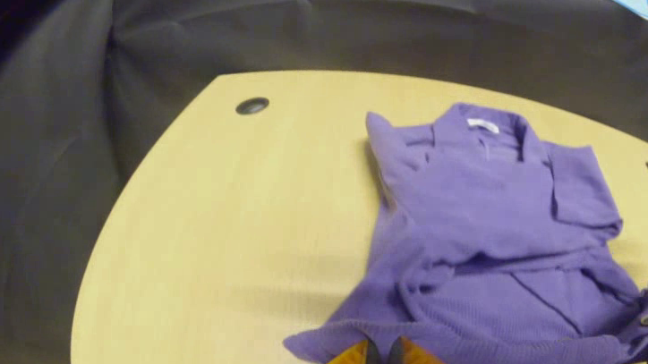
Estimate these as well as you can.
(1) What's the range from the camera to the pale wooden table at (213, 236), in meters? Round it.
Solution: ~0.32 m
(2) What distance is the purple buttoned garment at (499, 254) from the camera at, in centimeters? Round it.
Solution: ~23 cm
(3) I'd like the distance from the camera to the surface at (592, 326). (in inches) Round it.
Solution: ~7 in
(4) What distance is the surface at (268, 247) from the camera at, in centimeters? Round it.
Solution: ~31 cm
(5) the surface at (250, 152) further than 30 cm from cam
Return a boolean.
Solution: True
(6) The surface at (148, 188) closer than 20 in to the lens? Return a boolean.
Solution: True
